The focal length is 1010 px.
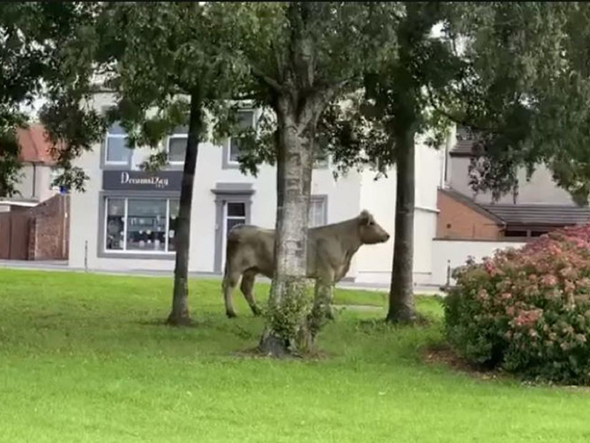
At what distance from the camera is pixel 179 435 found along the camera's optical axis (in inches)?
346

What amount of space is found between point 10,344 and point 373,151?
9849mm

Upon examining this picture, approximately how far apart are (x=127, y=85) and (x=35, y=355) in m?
3.89

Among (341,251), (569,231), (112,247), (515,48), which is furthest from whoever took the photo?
(112,247)

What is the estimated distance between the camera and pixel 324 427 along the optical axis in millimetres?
9320

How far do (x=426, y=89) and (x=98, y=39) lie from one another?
261 inches

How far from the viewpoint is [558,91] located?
14.7 meters

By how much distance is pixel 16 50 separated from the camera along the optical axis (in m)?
16.1

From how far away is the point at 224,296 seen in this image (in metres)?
20.5

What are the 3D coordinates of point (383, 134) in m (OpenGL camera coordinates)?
(1.89, 1.86, -21.52)

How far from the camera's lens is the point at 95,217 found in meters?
43.5

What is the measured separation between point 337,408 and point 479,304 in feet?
13.5

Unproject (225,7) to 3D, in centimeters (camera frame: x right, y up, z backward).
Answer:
(-75, 233, -1098)

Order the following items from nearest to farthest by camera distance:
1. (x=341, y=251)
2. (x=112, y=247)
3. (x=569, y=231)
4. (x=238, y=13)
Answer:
(x=238, y=13) < (x=569, y=231) < (x=341, y=251) < (x=112, y=247)

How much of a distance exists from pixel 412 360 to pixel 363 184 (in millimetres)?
24712

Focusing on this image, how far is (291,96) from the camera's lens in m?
14.1

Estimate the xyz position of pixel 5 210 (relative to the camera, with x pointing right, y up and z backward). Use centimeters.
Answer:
(-1567, 58, -5438)

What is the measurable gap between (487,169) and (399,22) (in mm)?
7866

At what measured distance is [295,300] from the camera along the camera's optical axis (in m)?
13.9

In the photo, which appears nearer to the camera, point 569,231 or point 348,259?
point 569,231

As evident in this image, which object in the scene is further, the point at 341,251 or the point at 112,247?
the point at 112,247

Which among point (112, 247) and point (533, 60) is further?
point (112, 247)

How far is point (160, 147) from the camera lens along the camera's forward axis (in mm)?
24781
